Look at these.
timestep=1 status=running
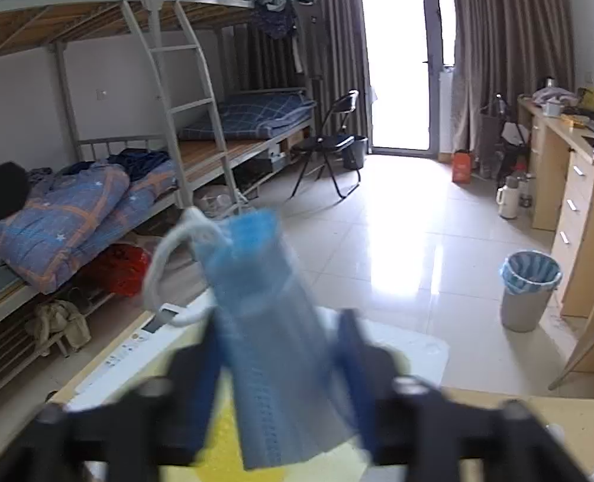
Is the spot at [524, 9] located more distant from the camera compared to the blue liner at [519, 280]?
yes
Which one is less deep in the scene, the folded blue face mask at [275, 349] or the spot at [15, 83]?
The folded blue face mask at [275, 349], it seems.
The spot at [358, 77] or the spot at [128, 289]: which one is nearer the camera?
That would be the spot at [128, 289].
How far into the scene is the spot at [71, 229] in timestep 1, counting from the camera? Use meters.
Roughly 1.11 meters.
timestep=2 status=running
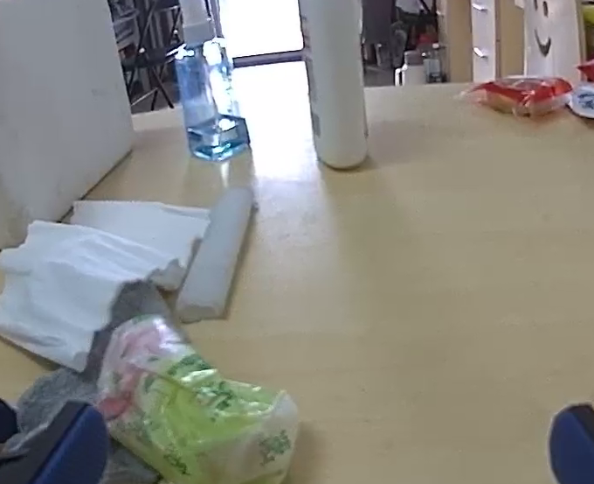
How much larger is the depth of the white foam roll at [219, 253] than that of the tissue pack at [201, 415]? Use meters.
Estimated 0.12 meters.
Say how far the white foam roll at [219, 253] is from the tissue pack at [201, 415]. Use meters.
My estimate is 0.13 meters.
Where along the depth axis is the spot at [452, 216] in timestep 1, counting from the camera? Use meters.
The camera is 2.28 meters from the spot at [452, 216] in timestep 1.
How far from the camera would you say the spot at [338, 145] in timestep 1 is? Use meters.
Looks like 2.58 meters.
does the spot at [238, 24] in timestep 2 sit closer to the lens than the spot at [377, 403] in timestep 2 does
no
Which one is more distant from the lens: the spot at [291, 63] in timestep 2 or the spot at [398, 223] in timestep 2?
That would be the spot at [291, 63] in timestep 2.
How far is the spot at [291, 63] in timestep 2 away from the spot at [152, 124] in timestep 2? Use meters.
My estimate is 3.32 meters.
